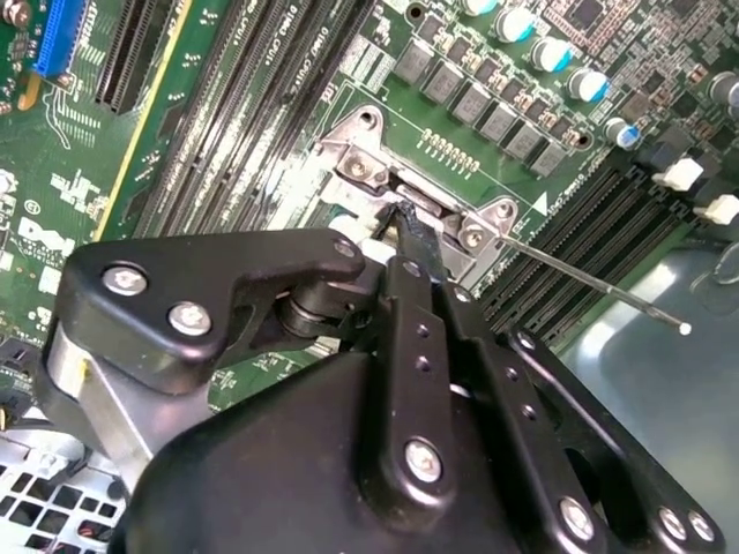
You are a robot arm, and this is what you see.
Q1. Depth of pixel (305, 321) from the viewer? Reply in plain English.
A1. I'd estimate 113 millimeters.

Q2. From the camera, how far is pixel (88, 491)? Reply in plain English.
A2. Somewhere near 251 millimeters.

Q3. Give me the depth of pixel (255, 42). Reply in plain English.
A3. Estimated at 130 millimeters.

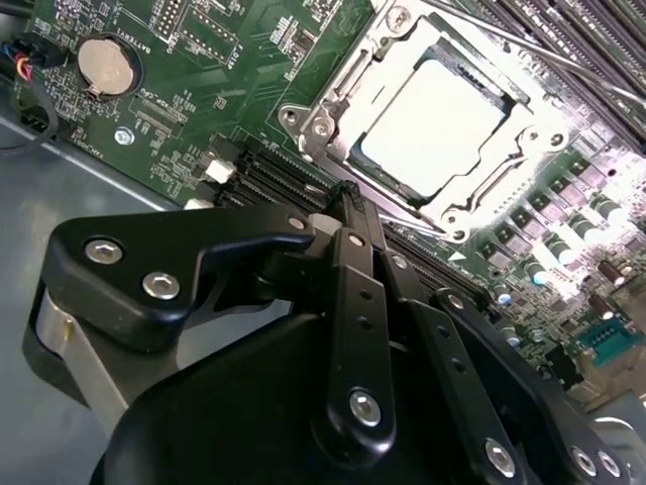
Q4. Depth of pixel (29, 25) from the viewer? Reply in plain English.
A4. I'd estimate 146 millimeters.

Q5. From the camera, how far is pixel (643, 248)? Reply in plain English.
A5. Somewhere near 192 millimeters.

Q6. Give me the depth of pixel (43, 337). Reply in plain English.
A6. Estimated at 79 millimeters.

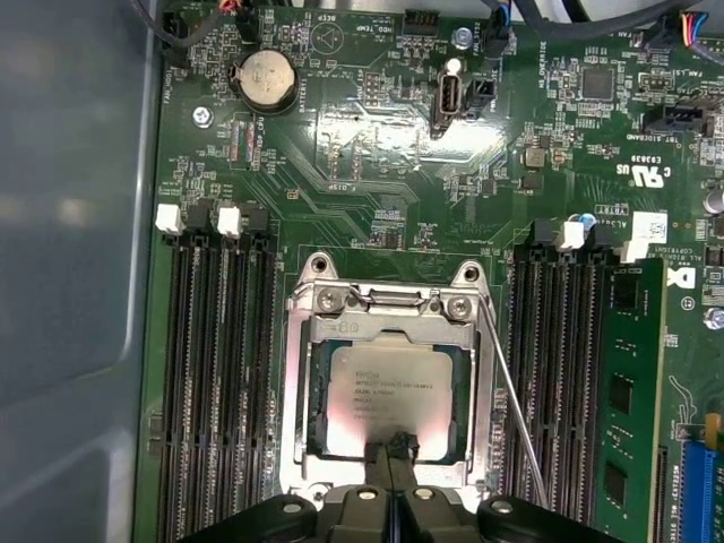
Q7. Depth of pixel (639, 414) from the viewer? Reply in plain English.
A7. I'd estimate 140 millimeters.

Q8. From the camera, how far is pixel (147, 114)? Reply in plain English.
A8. Somewhere near 161 millimeters.

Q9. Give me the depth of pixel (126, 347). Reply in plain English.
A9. Estimated at 157 millimeters.

